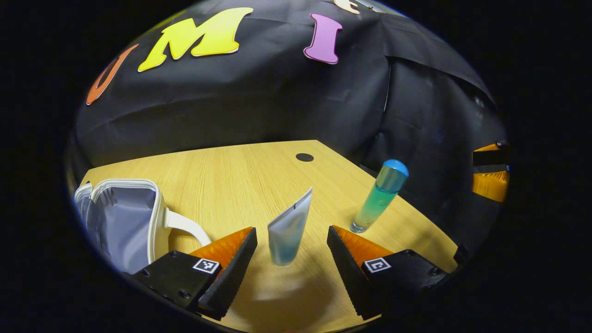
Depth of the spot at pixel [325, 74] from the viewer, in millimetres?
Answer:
412
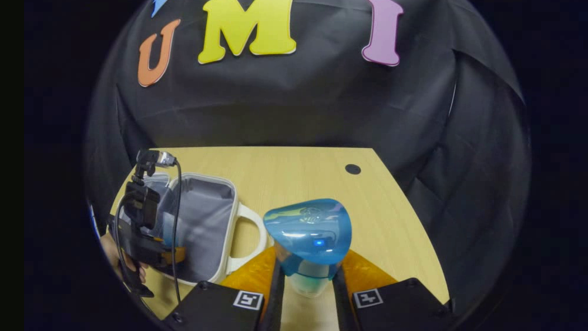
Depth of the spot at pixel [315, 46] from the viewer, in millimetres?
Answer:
489
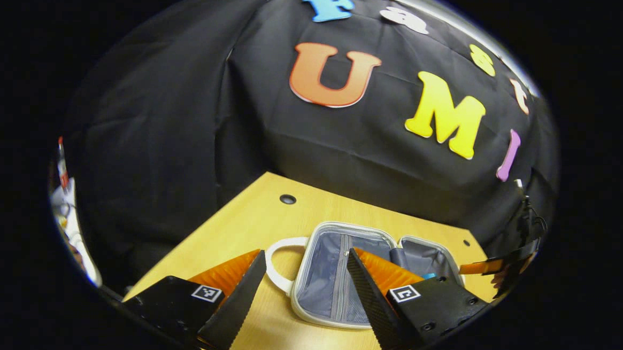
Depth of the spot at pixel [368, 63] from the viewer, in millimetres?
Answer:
423
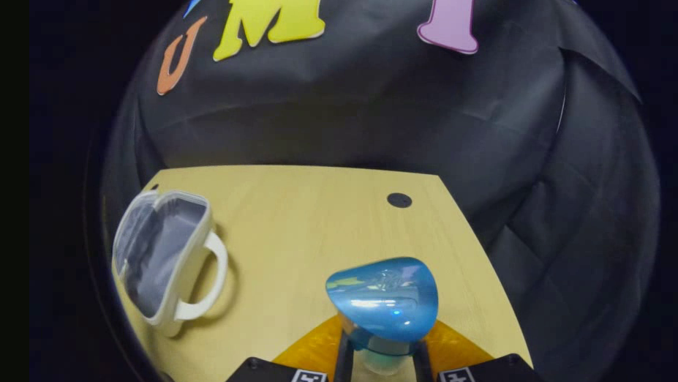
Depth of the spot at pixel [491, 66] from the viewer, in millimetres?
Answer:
466
